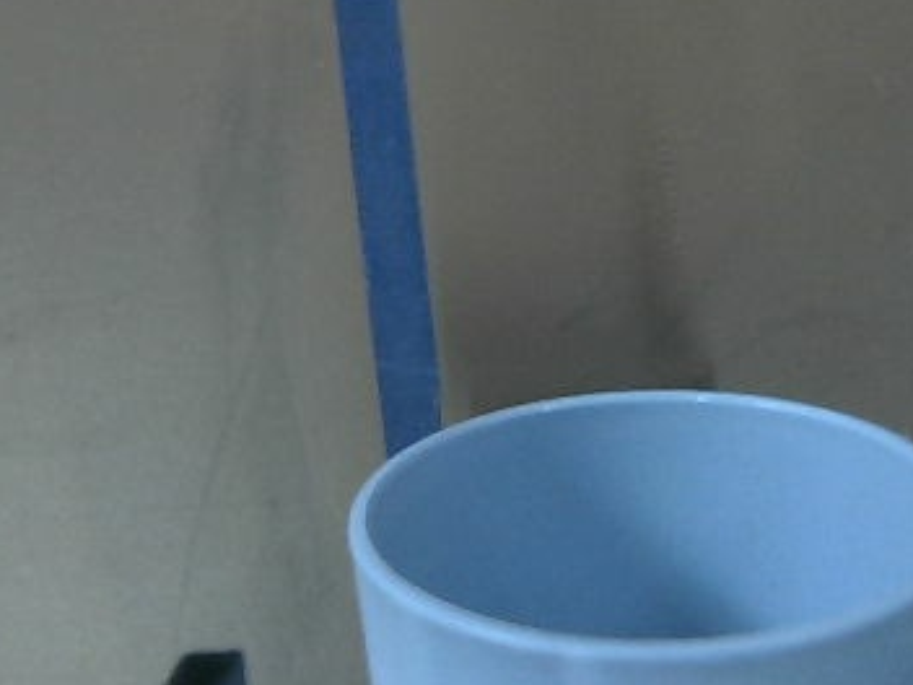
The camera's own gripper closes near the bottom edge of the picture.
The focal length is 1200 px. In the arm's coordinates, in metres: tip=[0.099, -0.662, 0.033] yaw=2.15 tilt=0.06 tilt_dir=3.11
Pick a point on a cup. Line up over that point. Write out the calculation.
Cup: pixel (662, 616)
Where the gripper would land: (605, 671)
Offset right in the image ≈ 0.011 m
Offset up in the image ≈ -0.001 m
Image right, in the arm's axes = (cos(yaw), sin(yaw)) = (cos(2.15), sin(2.15)) = (-0.547, 0.837)
Image up, in the arm's axes = (-sin(yaw), cos(yaw)) = (-0.837, -0.547)
Move = offset right * image right + offset up * image up = 0.011 * (-0.547, 0.837) + (-0.001) * (-0.837, -0.547) = (-0.005, 0.010) m
Goal = tip + move = (0.099, -0.662) + (-0.005, 0.010) = (0.094, -0.652) m
Distance to move = sqrt((-0.005)^2 + 0.010^2) = 0.011 m
Already lined up (within 0.02 m)? 0.011 < 0.02, so yes
